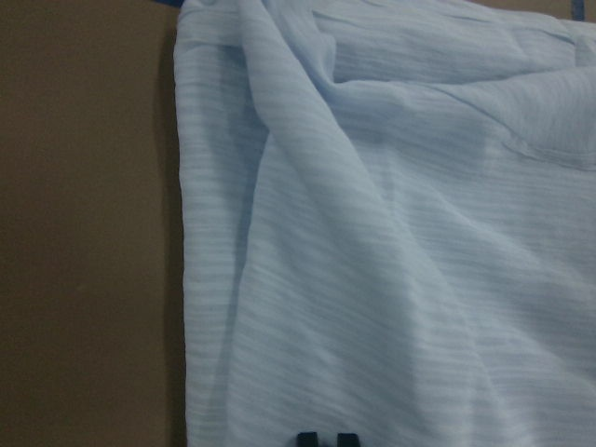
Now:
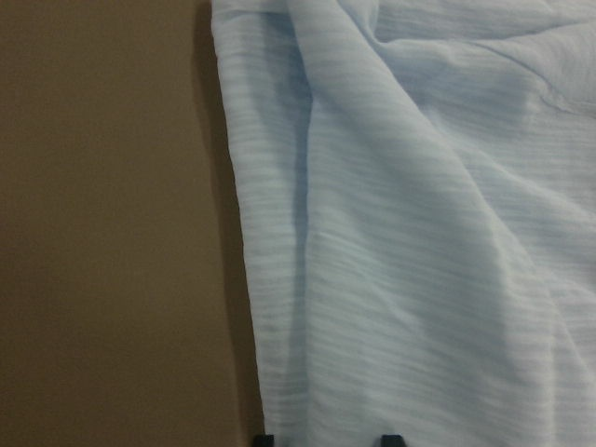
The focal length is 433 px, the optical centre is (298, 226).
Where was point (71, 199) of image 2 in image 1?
[19, 213]
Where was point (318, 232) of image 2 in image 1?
[253, 265]
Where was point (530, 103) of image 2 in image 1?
[490, 148]
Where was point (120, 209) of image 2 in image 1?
[66, 225]
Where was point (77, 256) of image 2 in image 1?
[19, 268]
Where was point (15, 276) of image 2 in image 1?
out of view
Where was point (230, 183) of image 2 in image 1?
[178, 207]
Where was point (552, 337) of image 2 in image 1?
[472, 389]
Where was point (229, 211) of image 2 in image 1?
[174, 235]
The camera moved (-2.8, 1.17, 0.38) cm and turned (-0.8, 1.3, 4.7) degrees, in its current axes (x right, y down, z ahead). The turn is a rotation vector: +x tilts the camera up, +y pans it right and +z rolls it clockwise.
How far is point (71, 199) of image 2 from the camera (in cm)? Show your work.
In image 1: (19, 213)
Lens distortion: small
Without the rotation = (19, 213) rotated by (0.8, -1.3, -4.7) degrees = (4, 230)
Parallax in x = 4 - 71 = -67 px
Pixels from centre = 4 - 298 = -294 px
Depth = (focal length * move right - pixels from centre * move ahead) / parallax = (433 * (-2.8) - (-294) * 0.38) / (-67) = (-1212.4 - (-111.72)) / (-67) = -1100.68 / (-67) = 16.4 cm
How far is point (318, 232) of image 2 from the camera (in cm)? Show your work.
In image 1: (253, 265)
Lens distortion: small
Without the rotation = (253, 265) rotated by (0.8, -1.3, -4.7) degrees = (246, 263)
Parallax in x = 246 - 318 = -72 px
Pixels from centre = 246 - 298 = -52 px
Depth = (focal length * move right - pixels from centre * move ahead) / parallax = (433 * (-2.8) - (-52) * 0.38) / (-72) = (-1212.4 - (-19.76)) / (-72) = -1192.64 / (-72) = 16.6 cm
